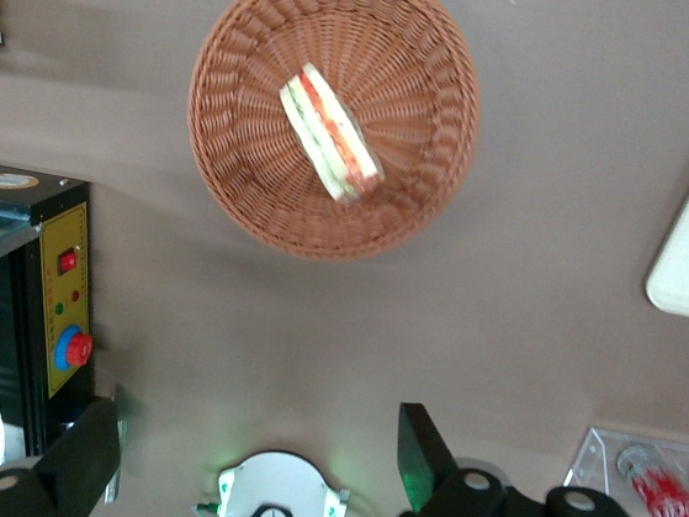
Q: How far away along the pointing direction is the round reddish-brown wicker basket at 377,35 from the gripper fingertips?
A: 14.2 inches
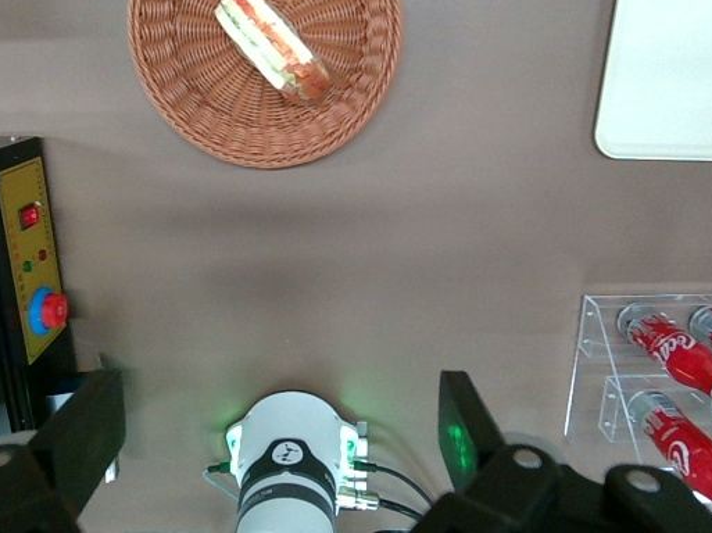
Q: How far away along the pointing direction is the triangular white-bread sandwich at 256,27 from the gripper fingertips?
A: 16.2 inches
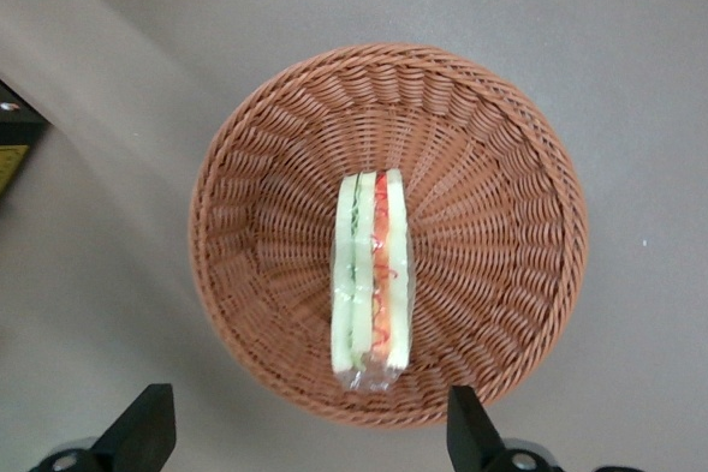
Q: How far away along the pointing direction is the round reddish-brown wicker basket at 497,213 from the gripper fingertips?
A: 8.4 inches
